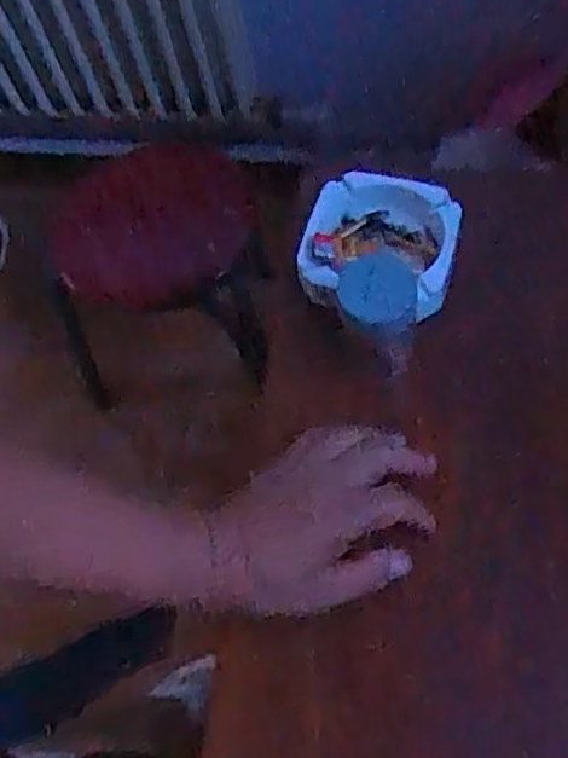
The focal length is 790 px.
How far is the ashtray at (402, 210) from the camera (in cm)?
57.4
